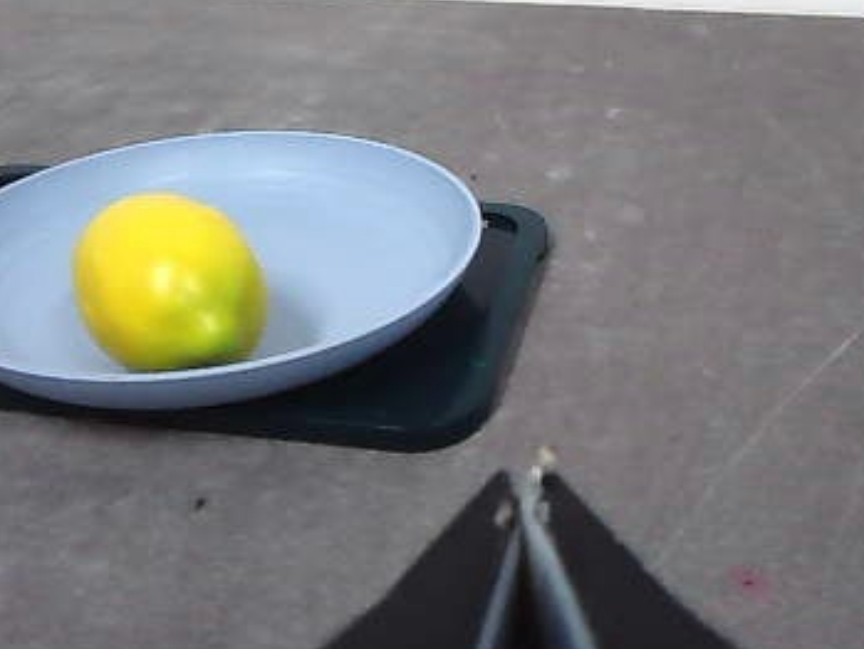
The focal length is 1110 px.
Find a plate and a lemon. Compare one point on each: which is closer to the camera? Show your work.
Plate: at (360, 226), depth ≈ 45.6 cm
Lemon: at (172, 293), depth ≈ 34.3 cm
Comparison: 34.3 < 45.6
Answer: lemon
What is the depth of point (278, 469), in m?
0.345
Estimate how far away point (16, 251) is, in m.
0.426
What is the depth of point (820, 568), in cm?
30.7
